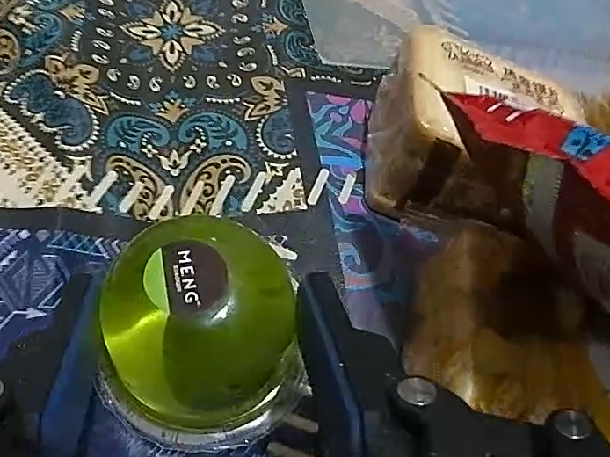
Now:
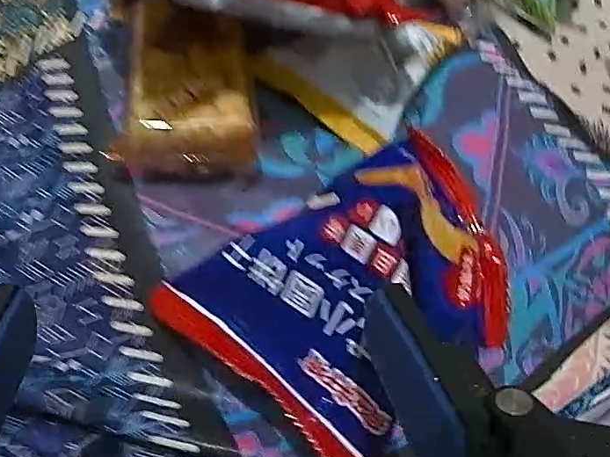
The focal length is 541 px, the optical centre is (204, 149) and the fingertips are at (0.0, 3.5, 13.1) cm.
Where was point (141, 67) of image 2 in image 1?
[469, 355]
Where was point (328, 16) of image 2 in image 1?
out of view
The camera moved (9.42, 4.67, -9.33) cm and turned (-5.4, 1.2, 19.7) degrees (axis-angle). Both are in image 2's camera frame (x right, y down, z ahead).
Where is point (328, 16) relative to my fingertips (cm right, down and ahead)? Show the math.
Same point in image 1: out of view, so can't triangulate
Depth by eye ≈ 17.6 cm
Right of the camera ≈ 4.2 cm
Down from the camera ≈ -4.5 cm
Offset = (right, down, depth) - fingertips = (4.2, -4.5, 17.6) - (0.0, 3.5, 13.1) = (4.2, -8.0, 4.5) cm
Would closing now pinch that exact spot? no
